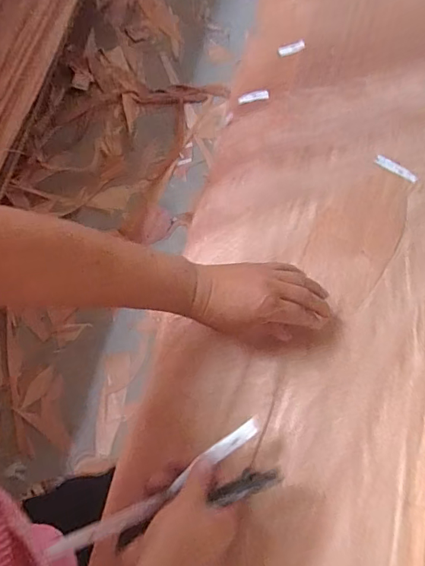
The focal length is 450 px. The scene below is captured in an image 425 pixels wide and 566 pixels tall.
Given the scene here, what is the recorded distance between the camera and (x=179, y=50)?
183.5cm

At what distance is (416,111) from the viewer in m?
0.594

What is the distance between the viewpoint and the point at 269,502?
1.362ft

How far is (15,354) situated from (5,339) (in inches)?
2.07

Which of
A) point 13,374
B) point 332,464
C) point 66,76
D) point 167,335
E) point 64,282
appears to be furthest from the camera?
point 66,76

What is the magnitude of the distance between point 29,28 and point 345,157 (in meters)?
1.041

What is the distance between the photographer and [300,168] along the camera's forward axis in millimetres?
560

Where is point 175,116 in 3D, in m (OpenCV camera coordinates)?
(-0.134, -0.612, 1.658)

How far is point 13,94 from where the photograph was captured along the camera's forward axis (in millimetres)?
1160

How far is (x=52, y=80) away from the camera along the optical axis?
1608 millimetres

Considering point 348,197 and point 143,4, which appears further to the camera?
point 143,4

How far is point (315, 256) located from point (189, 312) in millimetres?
179

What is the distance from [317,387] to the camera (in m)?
0.457

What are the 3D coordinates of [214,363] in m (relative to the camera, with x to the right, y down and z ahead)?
(0.002, 0.084, 0.468)

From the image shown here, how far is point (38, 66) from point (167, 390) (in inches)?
44.62

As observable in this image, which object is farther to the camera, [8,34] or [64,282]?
[8,34]

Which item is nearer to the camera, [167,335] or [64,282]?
[64,282]

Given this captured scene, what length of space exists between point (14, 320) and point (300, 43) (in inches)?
40.83

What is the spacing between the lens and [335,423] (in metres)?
0.443

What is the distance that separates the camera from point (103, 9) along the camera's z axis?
1.946 m

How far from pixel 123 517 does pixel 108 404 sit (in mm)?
885

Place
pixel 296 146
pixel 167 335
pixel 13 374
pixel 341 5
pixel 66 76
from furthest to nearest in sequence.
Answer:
pixel 66 76 → pixel 13 374 → pixel 341 5 → pixel 296 146 → pixel 167 335

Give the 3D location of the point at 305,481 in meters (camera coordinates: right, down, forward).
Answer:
(0.088, 0.186, 0.422)
